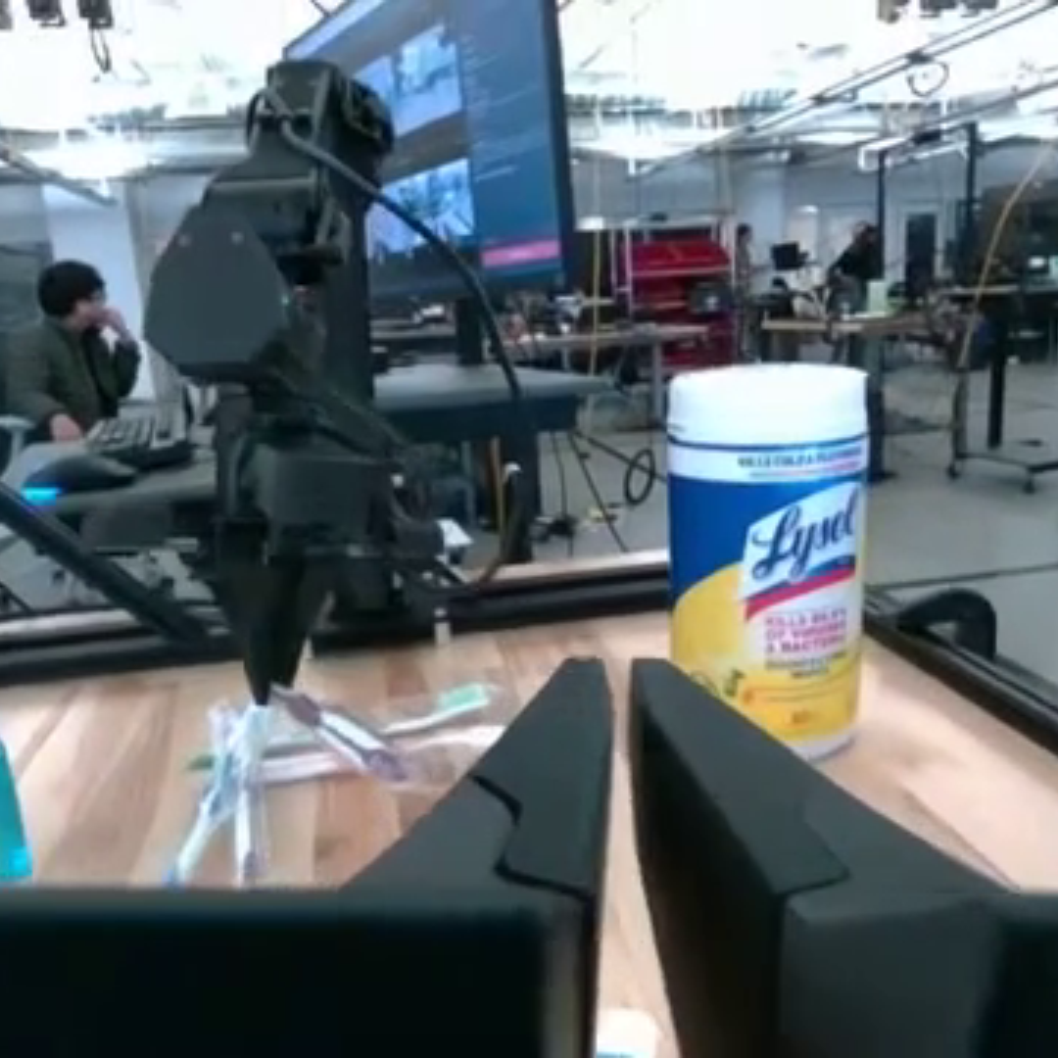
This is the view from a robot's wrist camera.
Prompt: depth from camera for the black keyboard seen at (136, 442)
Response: Around 124.0 centimeters

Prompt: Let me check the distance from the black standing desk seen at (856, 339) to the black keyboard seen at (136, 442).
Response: Around 505.9 centimeters

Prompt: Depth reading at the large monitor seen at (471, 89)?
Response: Around 113.0 centimeters

